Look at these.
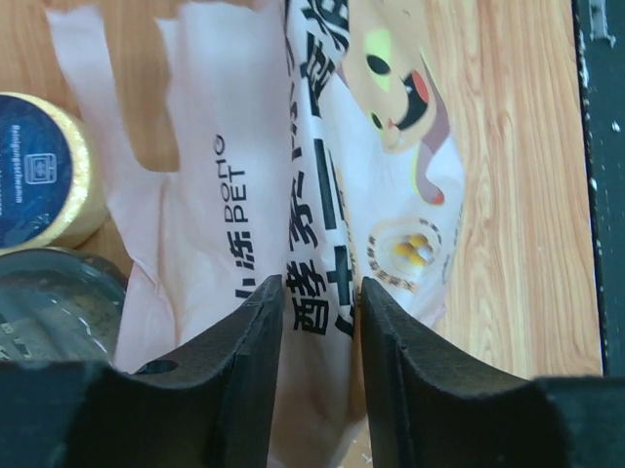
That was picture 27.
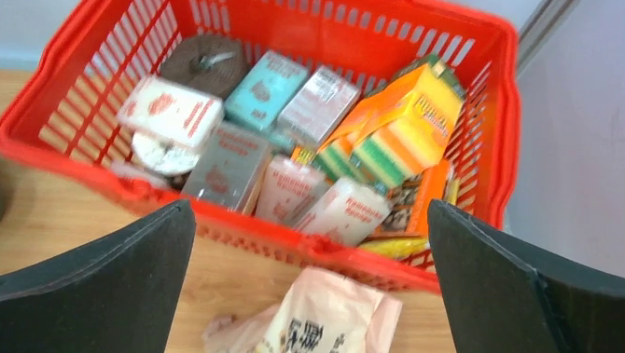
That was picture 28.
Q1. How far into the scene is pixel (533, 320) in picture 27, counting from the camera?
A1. 28.8 centimetres

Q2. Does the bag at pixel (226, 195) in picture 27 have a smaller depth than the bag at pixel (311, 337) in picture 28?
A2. Yes

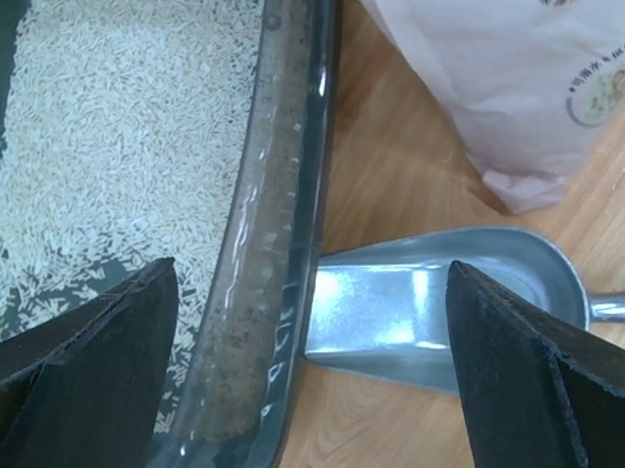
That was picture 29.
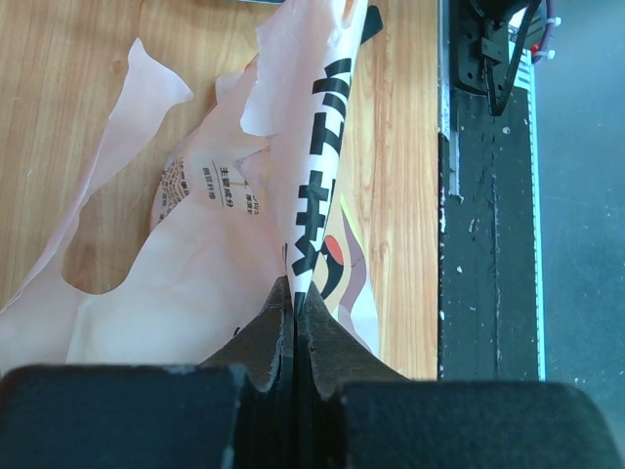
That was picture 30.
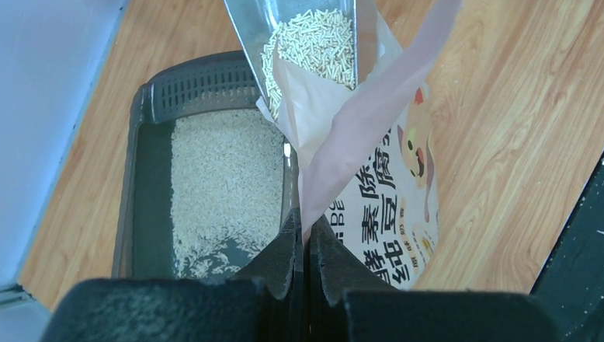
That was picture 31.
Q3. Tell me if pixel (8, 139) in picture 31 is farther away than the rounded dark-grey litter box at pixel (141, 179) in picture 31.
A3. Yes

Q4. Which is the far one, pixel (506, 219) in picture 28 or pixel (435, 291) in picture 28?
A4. Pixel (506, 219) in picture 28

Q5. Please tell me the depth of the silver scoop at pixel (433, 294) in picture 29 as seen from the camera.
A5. 29.8 centimetres

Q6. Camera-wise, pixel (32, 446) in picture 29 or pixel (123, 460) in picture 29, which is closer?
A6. Pixel (32, 446) in picture 29

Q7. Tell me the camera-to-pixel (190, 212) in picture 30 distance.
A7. 20.6 centimetres

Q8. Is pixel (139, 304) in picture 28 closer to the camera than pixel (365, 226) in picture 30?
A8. Yes

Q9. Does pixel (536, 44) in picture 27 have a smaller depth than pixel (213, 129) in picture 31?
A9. Yes

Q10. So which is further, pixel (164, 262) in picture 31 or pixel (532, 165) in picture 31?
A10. Pixel (164, 262) in picture 31

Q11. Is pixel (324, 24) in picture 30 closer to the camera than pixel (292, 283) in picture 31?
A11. No

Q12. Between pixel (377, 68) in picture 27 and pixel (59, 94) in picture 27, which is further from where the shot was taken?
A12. Pixel (59, 94) in picture 27

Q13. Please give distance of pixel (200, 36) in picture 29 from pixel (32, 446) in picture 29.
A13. 32.5 centimetres

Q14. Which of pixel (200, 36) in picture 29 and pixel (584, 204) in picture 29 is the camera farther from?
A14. Pixel (200, 36) in picture 29

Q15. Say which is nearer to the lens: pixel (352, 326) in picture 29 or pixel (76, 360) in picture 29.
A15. Pixel (76, 360) in picture 29

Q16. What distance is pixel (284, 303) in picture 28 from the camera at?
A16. 38.9 centimetres

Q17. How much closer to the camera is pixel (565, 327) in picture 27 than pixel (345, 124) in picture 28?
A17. 22.6 centimetres

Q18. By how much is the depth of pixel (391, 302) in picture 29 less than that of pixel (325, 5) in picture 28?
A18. 18.1 centimetres

